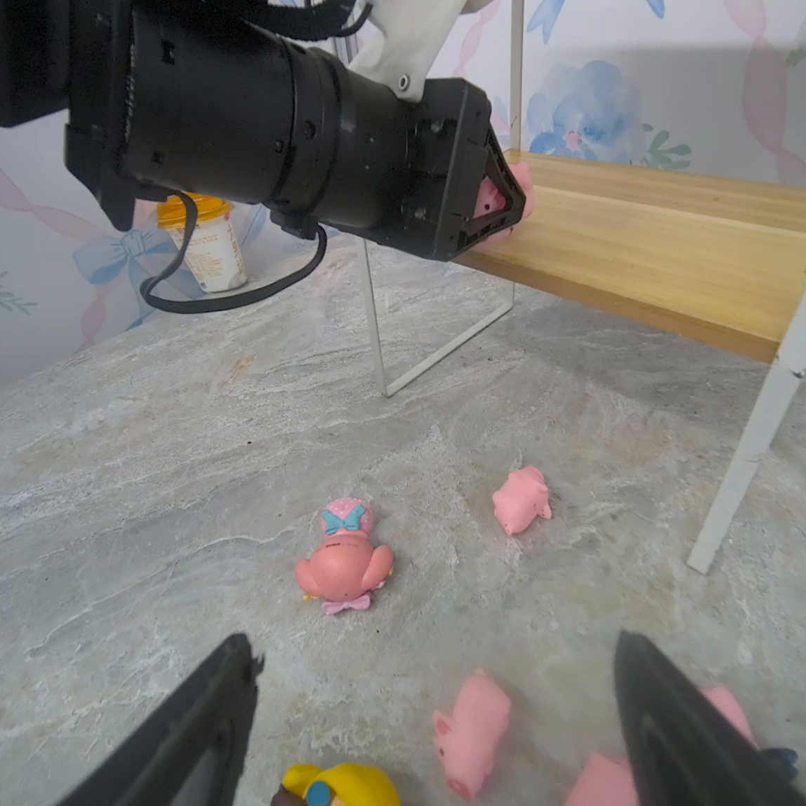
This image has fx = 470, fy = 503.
Input: In the camera view, does sliding the yellow-haired doll at column 305, row 780 away from the pig at column 468, row 733 mean moving it right or left?
Output: left
Input: After rotating the image 360 degrees, does the pig at column 468, row 733 appear to the left of the yellow-haired doll at column 305, row 780?
Output: no
